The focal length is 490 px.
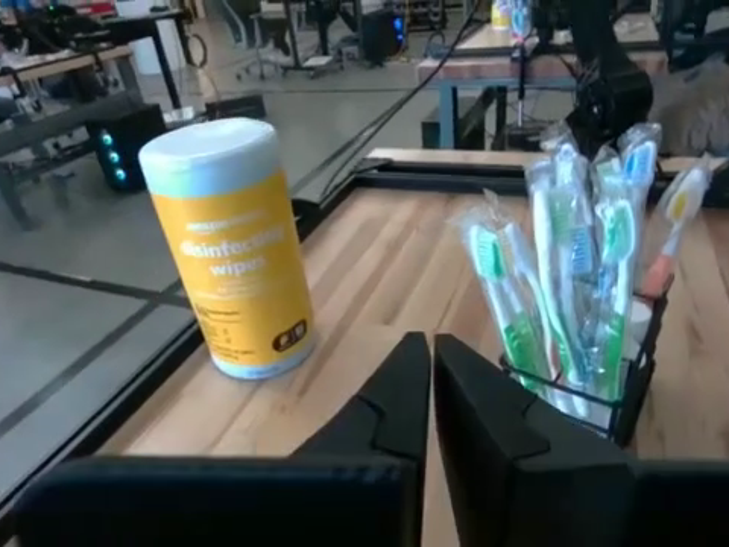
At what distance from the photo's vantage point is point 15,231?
3.06m

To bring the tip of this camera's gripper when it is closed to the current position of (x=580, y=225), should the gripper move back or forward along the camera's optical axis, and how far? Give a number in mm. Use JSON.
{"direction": "forward", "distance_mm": 156}

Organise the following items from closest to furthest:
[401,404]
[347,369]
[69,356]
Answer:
[401,404], [347,369], [69,356]

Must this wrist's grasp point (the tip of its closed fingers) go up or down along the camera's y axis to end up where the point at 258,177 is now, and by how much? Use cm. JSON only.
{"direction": "up", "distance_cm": 9.4}

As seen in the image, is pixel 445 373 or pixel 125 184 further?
pixel 125 184

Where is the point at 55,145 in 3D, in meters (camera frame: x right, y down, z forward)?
(-2.208, -0.918, 3.575)

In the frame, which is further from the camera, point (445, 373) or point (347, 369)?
point (347, 369)

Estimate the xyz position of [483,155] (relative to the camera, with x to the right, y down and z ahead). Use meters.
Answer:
(0.210, -0.207, 0.859)

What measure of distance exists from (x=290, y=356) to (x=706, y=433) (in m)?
0.34

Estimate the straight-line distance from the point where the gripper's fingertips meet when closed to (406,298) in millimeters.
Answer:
435

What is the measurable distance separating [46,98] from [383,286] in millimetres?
3748

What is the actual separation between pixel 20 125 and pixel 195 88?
5.796 ft

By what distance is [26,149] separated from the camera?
3.39 metres

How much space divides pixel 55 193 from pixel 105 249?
4.052 ft

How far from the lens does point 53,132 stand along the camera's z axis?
3.22 meters

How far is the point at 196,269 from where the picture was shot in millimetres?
400

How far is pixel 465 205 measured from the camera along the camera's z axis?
0.71 metres

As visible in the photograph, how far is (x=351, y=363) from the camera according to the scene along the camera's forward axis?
0.47m

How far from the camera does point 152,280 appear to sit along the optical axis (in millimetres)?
2358

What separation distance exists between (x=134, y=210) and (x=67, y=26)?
4.774ft

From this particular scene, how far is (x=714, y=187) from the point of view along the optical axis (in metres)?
0.61

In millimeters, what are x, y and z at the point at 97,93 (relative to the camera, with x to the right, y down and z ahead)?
(-1908, -1291, 3578)

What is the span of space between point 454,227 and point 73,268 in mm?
2492

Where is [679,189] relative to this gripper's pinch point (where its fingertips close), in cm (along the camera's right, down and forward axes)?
(16.5, -6.8, 16.2)

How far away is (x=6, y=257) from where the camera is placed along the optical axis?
2.75 metres

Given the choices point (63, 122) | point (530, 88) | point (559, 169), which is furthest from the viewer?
point (63, 122)

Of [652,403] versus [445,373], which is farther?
[652,403]
